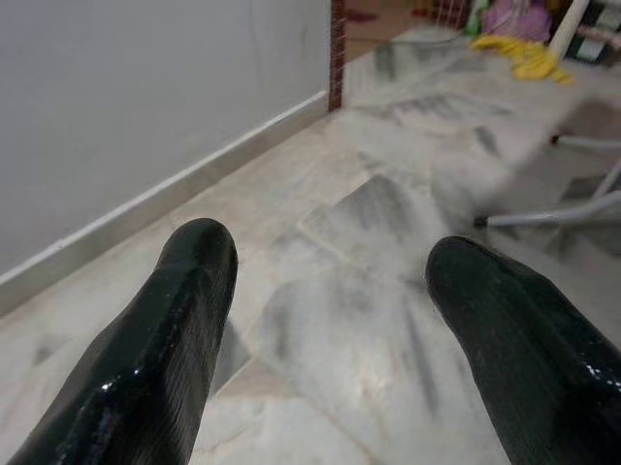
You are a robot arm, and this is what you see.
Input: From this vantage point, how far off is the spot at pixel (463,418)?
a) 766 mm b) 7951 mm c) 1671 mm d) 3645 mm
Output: a) 766 mm
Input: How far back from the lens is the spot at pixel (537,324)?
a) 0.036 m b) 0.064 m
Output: b) 0.064 m
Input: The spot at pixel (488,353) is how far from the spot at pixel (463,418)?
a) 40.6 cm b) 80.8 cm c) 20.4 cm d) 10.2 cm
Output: b) 80.8 cm
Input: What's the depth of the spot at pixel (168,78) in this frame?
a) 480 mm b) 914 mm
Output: b) 914 mm
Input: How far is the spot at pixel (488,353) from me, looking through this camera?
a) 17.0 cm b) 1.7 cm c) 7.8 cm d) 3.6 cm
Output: c) 7.8 cm
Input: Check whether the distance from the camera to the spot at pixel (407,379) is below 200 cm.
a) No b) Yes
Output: b) Yes
